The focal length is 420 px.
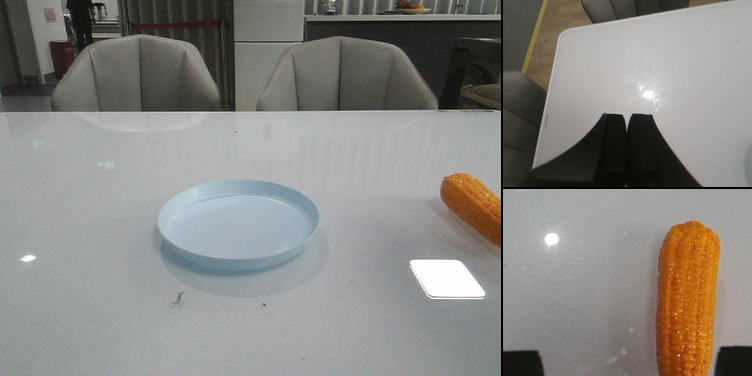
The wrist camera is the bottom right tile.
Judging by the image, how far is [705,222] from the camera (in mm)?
370

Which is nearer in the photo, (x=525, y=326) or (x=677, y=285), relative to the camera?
(x=677, y=285)

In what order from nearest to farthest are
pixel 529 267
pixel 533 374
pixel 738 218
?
pixel 533 374, pixel 529 267, pixel 738 218

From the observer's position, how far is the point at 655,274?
0.346 metres

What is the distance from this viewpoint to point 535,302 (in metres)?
0.332

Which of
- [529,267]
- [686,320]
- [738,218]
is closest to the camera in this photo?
[686,320]

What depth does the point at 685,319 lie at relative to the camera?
28.8 centimetres

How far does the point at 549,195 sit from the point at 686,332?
0.184 metres

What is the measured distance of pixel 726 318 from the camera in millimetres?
332

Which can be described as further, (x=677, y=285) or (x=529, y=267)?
(x=529, y=267)

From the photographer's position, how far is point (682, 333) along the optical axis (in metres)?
0.285

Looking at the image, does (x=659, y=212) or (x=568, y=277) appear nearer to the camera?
(x=568, y=277)

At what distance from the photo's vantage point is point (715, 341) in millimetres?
323

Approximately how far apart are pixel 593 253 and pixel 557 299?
0.051 m

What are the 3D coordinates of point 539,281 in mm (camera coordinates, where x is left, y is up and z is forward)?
(72, 1, 340)

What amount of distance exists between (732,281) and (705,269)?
5.3 centimetres

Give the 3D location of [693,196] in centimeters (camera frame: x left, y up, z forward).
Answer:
(-6.0, 7.9, 38.1)

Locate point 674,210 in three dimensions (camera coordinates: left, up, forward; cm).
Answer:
(-4.2, 6.5, 37.4)

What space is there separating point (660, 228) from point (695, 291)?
0.299ft

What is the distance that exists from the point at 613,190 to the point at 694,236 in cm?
10.6

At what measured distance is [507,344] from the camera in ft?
1.038

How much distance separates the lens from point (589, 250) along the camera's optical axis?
354 mm

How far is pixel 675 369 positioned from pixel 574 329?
87mm
